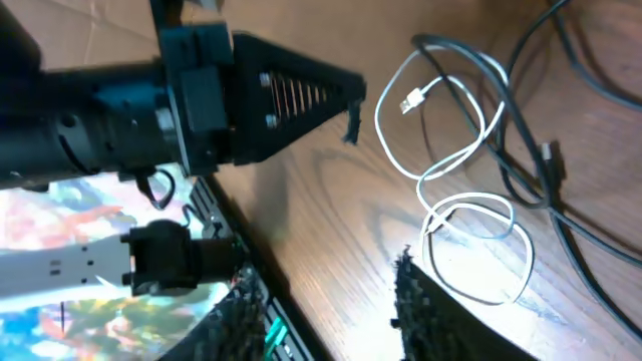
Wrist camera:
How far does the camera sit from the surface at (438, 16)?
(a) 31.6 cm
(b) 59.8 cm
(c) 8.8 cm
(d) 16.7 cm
a
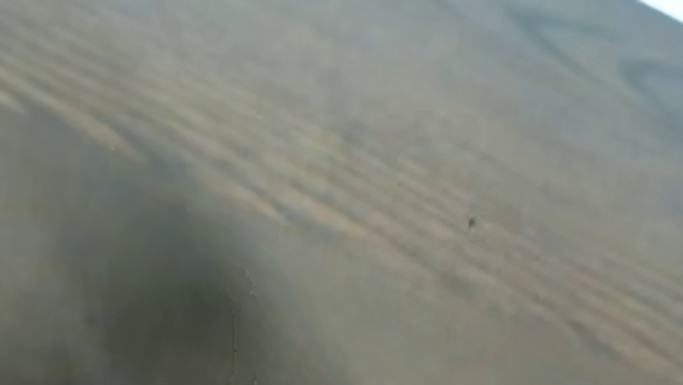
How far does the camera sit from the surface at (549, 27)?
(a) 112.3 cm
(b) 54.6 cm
b
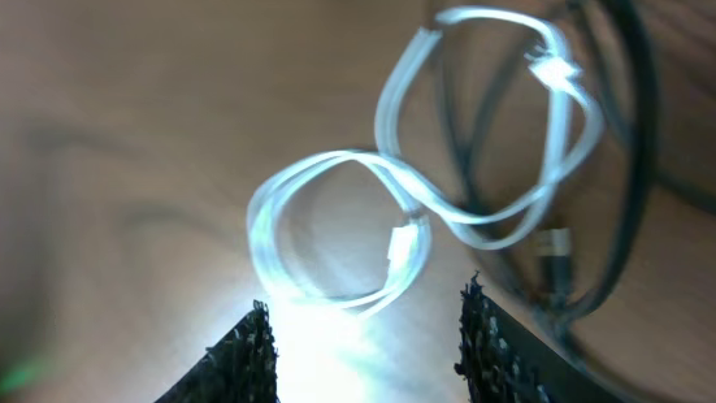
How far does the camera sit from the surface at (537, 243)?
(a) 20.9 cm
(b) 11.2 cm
a
